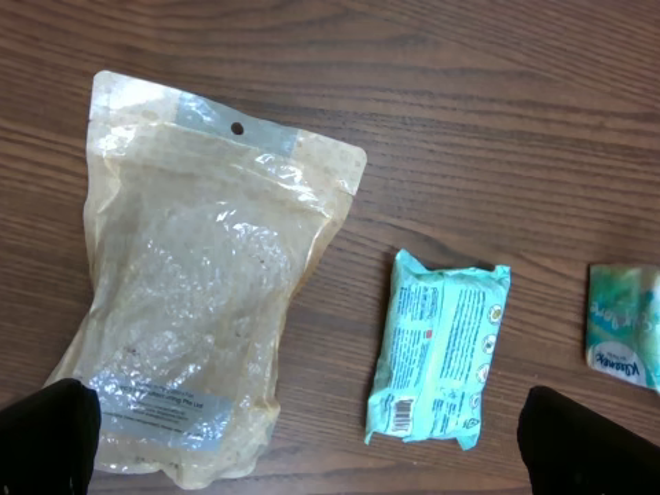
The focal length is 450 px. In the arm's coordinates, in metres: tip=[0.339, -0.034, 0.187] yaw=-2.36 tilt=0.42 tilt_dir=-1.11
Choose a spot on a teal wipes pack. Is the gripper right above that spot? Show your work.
Teal wipes pack: pixel (447, 301)
Spot straight below the gripper: (261, 292)
Gap right in the image ≈ 0.114 m
Gap up in the image ≈ -0.009 m
Image right, in the arm's axes = (cos(yaw), sin(yaw)) = (cos(-2.36), sin(-2.36)) = (-0.710, -0.704)
Image up, in the arm's axes = (-sin(yaw), cos(yaw)) = (0.704, -0.710)
Move = gap right × image right + gap up × image up = 0.114 × (-0.710, -0.704) + (-0.009) × (0.704, -0.710) = (-0.087, -0.074) m
New position = tip + move = (0.339, -0.034) + (-0.087, -0.074) = (0.252, -0.108) m
Distance to move = √((-0.087)² + (-0.074)²) = 0.114 m
Lined up (within 0.02 m)? 0.114 ≥ 0.02, so no
